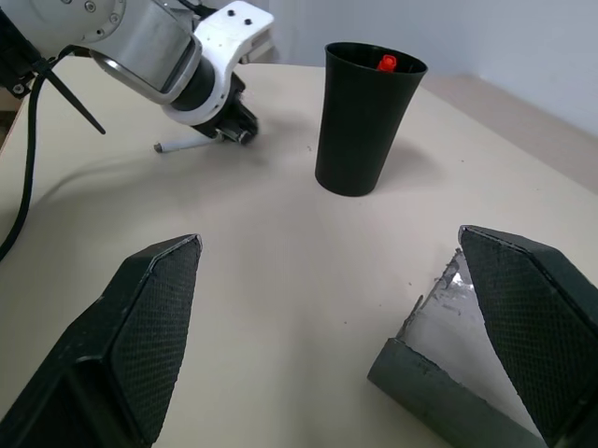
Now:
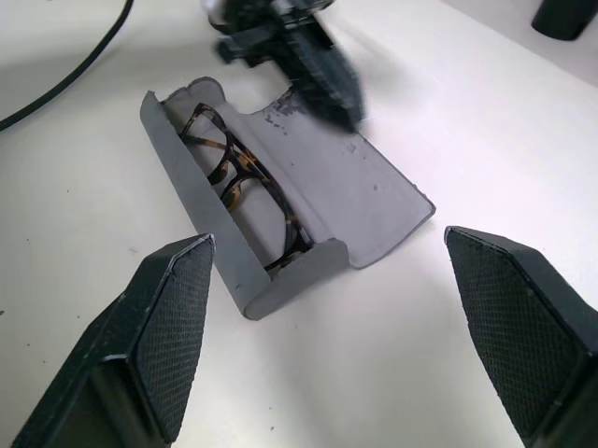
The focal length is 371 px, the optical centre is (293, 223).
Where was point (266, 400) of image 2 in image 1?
out of view
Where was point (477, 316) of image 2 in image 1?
on the gripper
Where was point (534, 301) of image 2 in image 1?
on the gripper
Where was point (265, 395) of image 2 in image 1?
out of view
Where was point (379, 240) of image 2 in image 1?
out of view
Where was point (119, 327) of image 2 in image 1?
on the gripper
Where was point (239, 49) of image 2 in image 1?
moved
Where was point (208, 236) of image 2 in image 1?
on the gripper
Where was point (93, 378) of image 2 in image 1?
on the gripper
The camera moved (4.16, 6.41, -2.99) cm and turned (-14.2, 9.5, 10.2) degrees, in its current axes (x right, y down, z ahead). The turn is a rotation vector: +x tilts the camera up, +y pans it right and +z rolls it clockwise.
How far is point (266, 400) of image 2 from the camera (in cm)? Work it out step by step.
Match in image 1: out of view, so can't triangulate
Estimated depth ≈ 15.6 cm
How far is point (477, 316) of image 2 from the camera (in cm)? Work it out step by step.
Match in image 1: it moves with the camera, so can't triangulate
Estimated depth ≈ 8.5 cm
